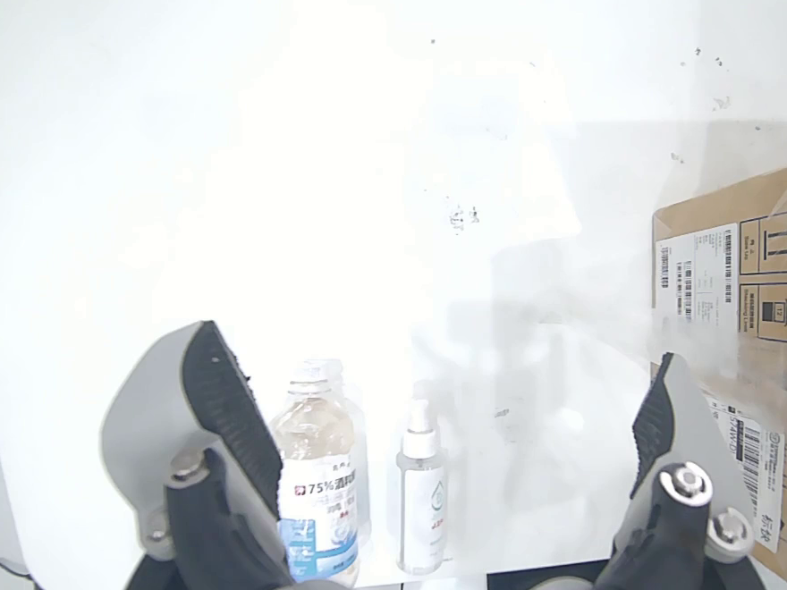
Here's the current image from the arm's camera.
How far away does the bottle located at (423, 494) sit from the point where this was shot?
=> 33.2 centimetres
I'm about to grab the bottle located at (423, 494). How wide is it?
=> 3.6 centimetres
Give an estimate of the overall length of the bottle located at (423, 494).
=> 14.0 centimetres
